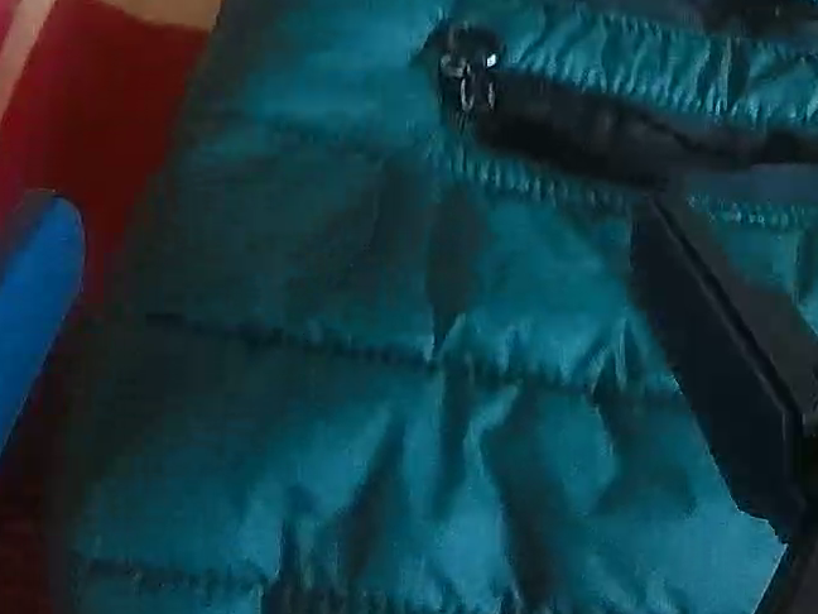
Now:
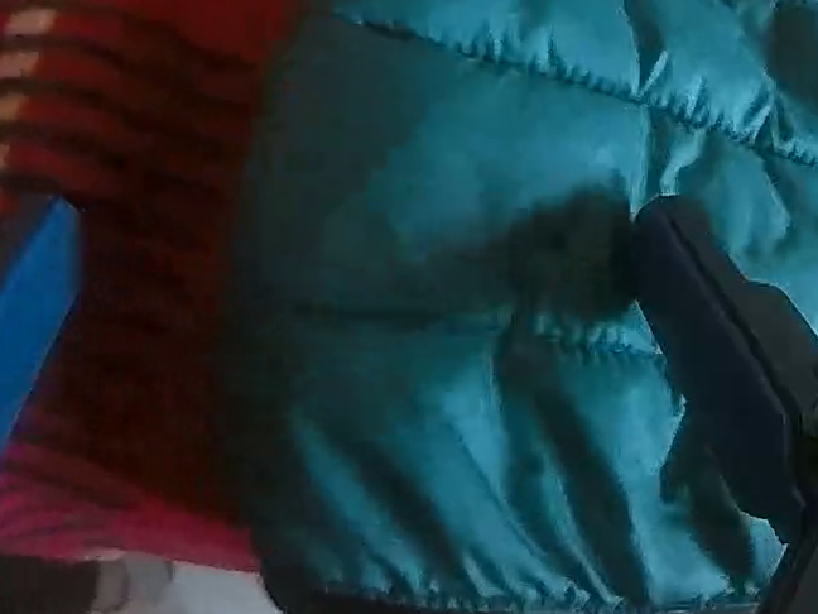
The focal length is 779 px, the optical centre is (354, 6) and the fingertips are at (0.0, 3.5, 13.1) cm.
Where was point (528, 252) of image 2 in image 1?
[292, 517]
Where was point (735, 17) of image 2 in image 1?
[588, 244]
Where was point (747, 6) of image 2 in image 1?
[605, 230]
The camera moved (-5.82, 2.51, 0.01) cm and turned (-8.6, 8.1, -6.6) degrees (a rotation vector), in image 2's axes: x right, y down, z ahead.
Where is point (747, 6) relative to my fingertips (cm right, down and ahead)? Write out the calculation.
In image 1: (605, 230)
Lens distortion: too large to triangulate
Depth ≈ 14.4 cm
Right of the camera ≈ 8.0 cm
Down from the camera ≈ 0.0 cm
From the fingertips = (right, down, depth) − fingertips = (8.0, 0.0, 14.4) − (0.0, 3.5, 13.1) = (8.0, -3.5, 1.3) cm
Would closing now pinch that exact spot? no
